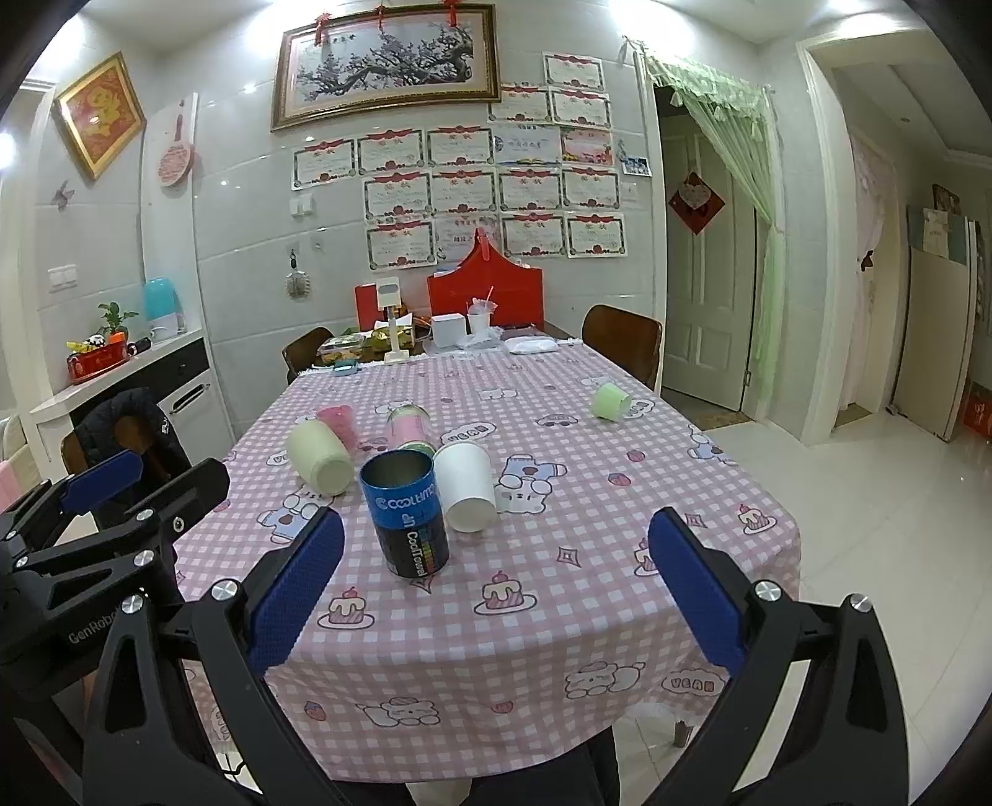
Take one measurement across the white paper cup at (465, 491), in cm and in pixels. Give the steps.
Physical size ≈ 10.2 cm
Endpoints: (460, 443), (471, 532)
Size in the image = √((471 - 460)² + (532 - 443)²) = 90 px
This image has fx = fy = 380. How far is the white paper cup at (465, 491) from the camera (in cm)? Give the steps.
Distance from the camera = focal length · physical size / size in the image = 380 · 10.2 / 90 = 43.1 cm
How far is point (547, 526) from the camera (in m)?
0.400
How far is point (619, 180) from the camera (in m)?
1.428
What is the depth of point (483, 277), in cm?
130.3
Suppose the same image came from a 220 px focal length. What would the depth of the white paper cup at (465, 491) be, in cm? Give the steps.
Distance from the camera = focal length · physical size / size in the image = 220 · 10.2 / 90 = 24.9 cm
